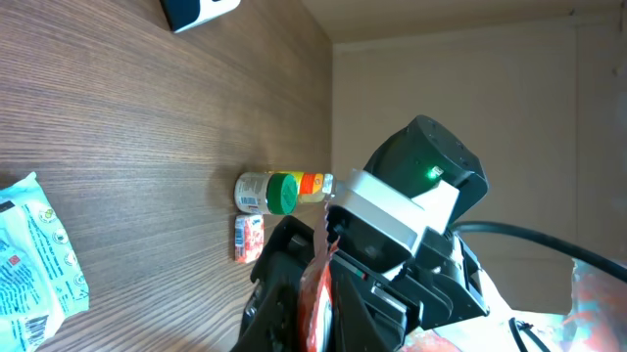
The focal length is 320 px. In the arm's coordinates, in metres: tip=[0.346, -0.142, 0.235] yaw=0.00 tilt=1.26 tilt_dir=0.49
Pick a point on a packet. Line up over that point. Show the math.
Packet: pixel (44, 291)
Where the gripper would land: left of the image
Gap right in the image ≈ 0.055 m
Gap up in the image ≈ -0.048 m
Image right, in the arm's axes = (cos(yaw), sin(yaw)) = (cos(0.00), sin(0.00)) = (1.000, 0.000)
Image up, in the arm's axes = (-sin(yaw), cos(yaw)) = (0.000, 1.000)
Move = gap right × image right + gap up × image up = 0.055 × (1.000, 0.000) + (-0.048) × (0.000, 1.000) = (0.055, -0.048) m
Target = tip + move = (0.346, -0.142) + (0.055, -0.048) = (0.401, -0.190) m
Length of the move = √(0.055² + (-0.048)²) = 0.073 m
Lined up before moving (within 0.02 m)? 0.073 ≥ 0.02, so no
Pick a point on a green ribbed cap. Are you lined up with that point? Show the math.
Green ribbed cap: pixel (281, 194)
Where the gripper would land: left of the image
Gap right in the image ≈ 0.342 m
Gap up in the image ≈ 0.013 m
Image right, in the arm's axes = (cos(yaw), sin(yaw)) = (cos(0.00), sin(0.00)) = (1.000, 0.000)
Image up, in the arm's axes = (-sin(yaw), cos(yaw)) = (0.000, 1.000)
Move = gap right × image right + gap up × image up = 0.342 × (1.000, 0.000) + 0.013 × (0.000, 1.000) = (0.342, 0.013) m
Target = tip + move = (0.346, -0.142) + (0.342, 0.013) = (0.688, -0.129) m
Length of the move = √(0.342² + 0.013²) = 0.342 m
Lined up (within 0.02 m)? 0.342 ≥ 0.02, so no
